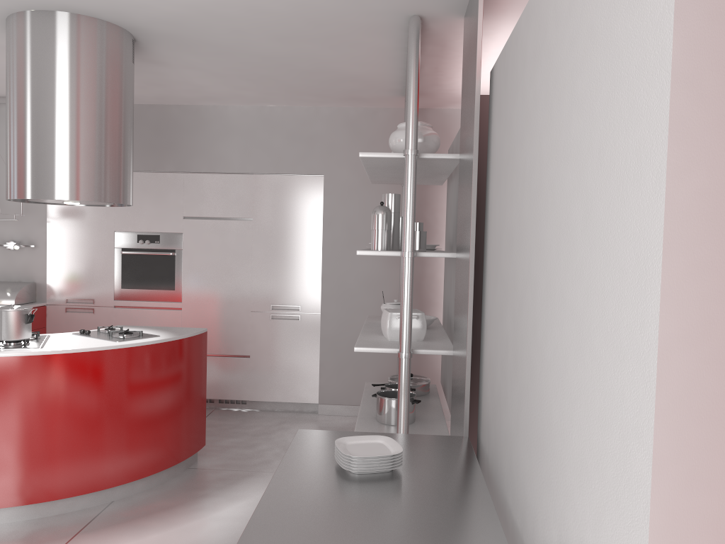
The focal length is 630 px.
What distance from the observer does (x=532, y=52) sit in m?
1.79

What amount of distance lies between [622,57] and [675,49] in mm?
200

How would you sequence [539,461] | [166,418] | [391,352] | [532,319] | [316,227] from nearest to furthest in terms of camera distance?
[539,461], [532,319], [391,352], [166,418], [316,227]

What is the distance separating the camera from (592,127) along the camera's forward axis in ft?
3.95

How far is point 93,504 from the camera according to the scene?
11.2ft

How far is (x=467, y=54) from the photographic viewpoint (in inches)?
114

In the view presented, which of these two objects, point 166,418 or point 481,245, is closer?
point 481,245

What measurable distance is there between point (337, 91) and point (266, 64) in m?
0.81

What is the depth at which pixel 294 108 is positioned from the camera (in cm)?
526

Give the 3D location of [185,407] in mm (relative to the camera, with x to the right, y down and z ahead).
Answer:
(-1097, 838, 3883)

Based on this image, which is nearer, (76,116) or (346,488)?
(346,488)

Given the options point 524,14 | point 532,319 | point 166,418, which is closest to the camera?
point 532,319

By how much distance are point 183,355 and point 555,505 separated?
289 cm

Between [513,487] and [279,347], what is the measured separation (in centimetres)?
368

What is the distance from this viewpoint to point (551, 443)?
1.44m

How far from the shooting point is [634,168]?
98cm

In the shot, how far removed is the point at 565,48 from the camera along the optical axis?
1.42 metres

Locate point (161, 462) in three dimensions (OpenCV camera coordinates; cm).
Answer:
(-118, 113, 371)

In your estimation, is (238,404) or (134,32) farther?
(238,404)

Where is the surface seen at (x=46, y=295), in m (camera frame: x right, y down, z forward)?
(-2.75, 0.20, 5.46)

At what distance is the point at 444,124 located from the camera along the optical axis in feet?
17.1

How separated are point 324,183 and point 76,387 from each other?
268 cm

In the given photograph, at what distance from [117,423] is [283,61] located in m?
2.38
